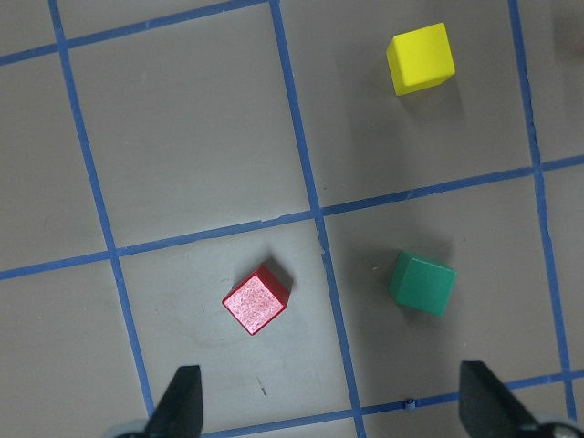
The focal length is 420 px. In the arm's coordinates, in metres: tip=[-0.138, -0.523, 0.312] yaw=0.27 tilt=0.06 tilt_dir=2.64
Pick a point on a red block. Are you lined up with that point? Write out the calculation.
Red block: pixel (258, 300)
Going straight down, the gripper lands at: (319, 251)
Offset right in the image ≈ -0.062 m
Offset up in the image ≈ -0.041 m
Image right, in the arm's axes = (cos(yaw), sin(yaw)) = (cos(0.27), sin(0.27)) = (0.964, 0.267)
Image up, in the arm's axes = (-sin(yaw), cos(yaw)) = (-0.267, 0.964)
Move = offset right · image right + offset up · image up = -0.062 · (0.964, 0.267) + (-0.041) · (-0.267, 0.964) = (-0.049, -0.056) m
Goal = tip + move = (-0.138, -0.523) + (-0.049, -0.056) = (-0.187, -0.579) m
Length of the move = √((-0.049)² + (-0.056)²) = 0.074 m
Lined up (within 0.02 m)? 0.074 ≥ 0.02, so no
